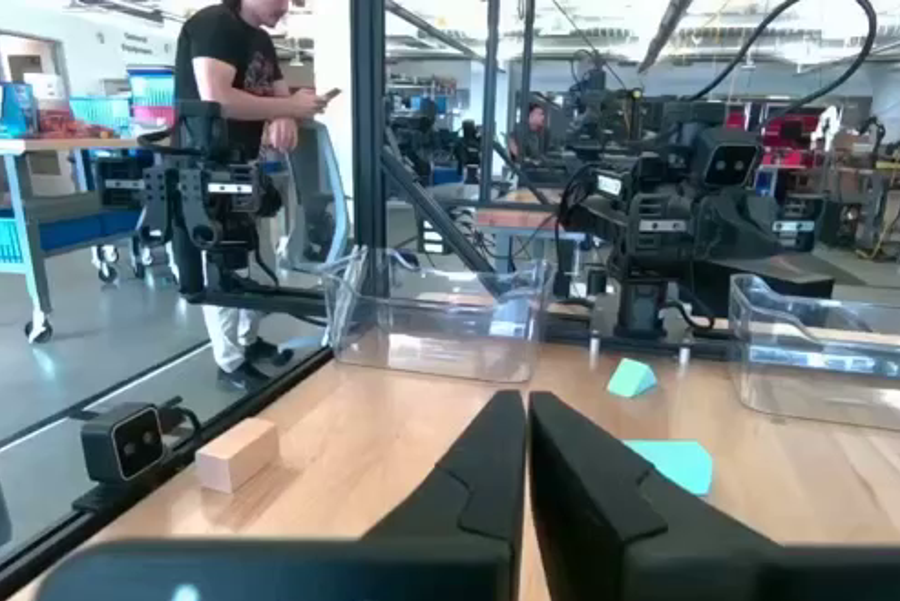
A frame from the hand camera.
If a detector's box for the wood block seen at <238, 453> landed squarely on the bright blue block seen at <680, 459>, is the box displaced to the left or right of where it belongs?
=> right
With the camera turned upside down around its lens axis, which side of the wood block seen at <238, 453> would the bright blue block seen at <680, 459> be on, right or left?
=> left
